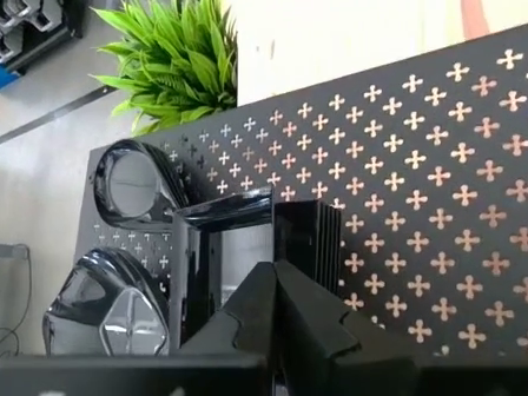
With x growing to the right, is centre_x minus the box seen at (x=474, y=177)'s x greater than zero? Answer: no
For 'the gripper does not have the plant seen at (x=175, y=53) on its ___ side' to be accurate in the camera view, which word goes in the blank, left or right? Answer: right
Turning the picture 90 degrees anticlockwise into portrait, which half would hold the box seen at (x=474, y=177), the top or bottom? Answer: top
